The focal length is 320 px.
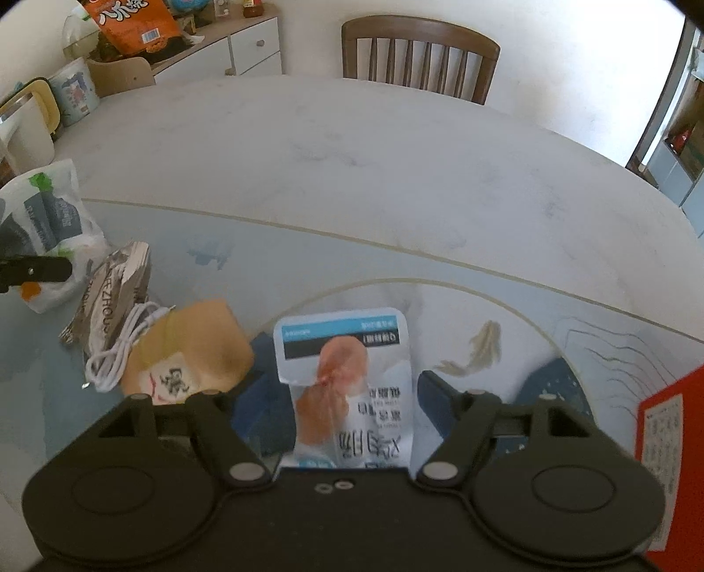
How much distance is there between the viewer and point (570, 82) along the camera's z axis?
0.67 m

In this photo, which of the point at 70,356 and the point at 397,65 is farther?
the point at 397,65

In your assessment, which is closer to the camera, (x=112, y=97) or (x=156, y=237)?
(x=156, y=237)

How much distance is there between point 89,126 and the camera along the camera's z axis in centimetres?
38.6

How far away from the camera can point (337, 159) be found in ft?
0.92

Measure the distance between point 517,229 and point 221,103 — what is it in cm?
39.3

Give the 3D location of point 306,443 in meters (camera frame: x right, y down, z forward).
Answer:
(-0.016, 0.059, 0.128)

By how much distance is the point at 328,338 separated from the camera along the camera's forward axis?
0.452 ft

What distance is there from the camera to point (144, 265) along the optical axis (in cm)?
17.6

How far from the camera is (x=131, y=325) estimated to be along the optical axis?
6.14 inches

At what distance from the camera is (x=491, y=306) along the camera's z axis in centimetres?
20.3

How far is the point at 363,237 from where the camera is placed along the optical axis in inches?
9.12

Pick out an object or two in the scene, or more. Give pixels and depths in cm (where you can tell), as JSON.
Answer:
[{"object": "marble-look table", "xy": [352, 145], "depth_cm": 29.4}, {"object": "clear wrapper", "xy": [194, 352]}, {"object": "red box", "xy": [669, 467]}, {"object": "coiled white cable", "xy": [119, 348]}, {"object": "crumpled silver foil bag", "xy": [115, 291], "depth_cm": 15.7}, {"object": "brown wooden chair", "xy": [419, 31], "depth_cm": 66.8}]

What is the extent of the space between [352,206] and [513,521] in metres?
0.24

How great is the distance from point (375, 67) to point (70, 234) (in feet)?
3.08

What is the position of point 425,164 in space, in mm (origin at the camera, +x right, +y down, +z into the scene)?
(74, -128, 280)

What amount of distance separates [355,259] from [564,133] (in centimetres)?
109.4

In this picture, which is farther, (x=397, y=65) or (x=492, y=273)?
(x=397, y=65)
